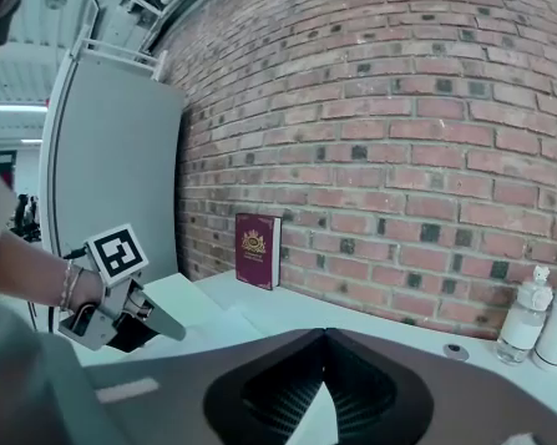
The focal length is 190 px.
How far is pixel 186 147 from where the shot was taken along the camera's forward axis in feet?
2.923

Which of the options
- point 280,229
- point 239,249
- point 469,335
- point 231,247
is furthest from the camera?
point 231,247

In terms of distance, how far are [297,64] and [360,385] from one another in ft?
2.324

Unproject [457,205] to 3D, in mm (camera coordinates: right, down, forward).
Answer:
(363, -44, 277)

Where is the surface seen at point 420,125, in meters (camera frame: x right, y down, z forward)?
(0.296, -0.224, 0.313)

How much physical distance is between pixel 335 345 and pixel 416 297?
39.6cm

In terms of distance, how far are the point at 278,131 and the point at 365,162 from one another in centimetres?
28.3

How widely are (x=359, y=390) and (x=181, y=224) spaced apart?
1047mm

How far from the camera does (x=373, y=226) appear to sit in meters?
0.397

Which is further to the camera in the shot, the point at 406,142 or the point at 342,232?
the point at 342,232

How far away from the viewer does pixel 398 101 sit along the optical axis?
0.337 metres

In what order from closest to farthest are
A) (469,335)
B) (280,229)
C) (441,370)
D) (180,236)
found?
(441,370) < (469,335) < (280,229) < (180,236)

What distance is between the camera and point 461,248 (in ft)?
0.896

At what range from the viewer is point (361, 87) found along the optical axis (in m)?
0.386

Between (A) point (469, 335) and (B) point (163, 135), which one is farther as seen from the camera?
(B) point (163, 135)

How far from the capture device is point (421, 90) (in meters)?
0.300

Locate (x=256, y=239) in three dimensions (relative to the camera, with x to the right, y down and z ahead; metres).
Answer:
(-0.067, 0.051, 0.562)

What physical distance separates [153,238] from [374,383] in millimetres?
946

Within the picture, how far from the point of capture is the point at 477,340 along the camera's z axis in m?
0.215

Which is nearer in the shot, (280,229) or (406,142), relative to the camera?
(406,142)

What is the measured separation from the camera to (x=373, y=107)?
0.374 m

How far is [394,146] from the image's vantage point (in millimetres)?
354

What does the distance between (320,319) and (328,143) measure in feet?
1.445
